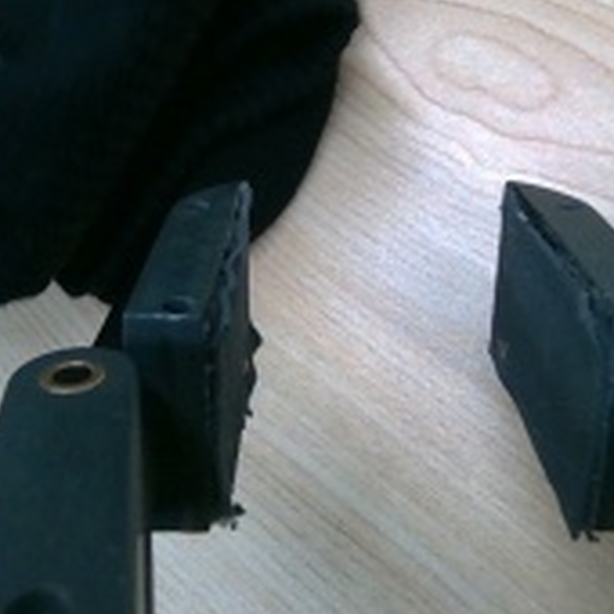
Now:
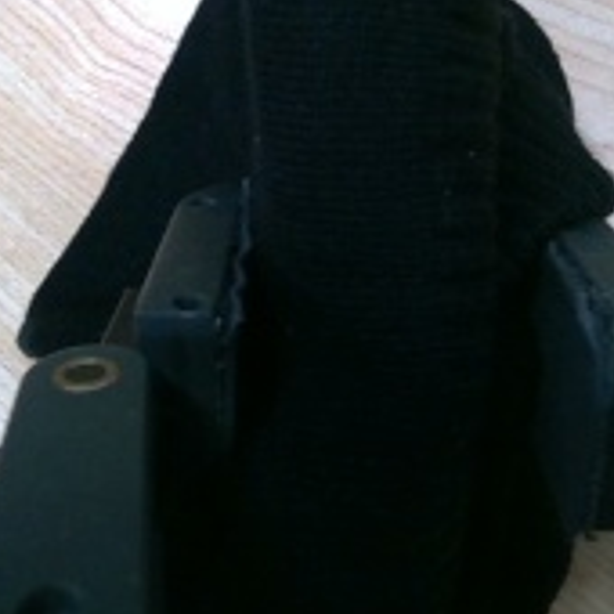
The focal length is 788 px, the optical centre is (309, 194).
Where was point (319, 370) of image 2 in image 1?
[143, 91]
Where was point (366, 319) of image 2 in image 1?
[176, 51]
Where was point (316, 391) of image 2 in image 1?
[140, 107]
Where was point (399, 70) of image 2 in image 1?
out of view
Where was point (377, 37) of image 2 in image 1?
out of view
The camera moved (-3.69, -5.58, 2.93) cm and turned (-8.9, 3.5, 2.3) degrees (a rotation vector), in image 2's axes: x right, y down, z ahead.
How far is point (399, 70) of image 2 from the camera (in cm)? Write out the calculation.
Same point in image 1: out of view, so can't triangulate
Depth ≈ 7.4 cm
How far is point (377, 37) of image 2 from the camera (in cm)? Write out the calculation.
Same point in image 1: out of view, so can't triangulate
Depth ≈ 7.4 cm
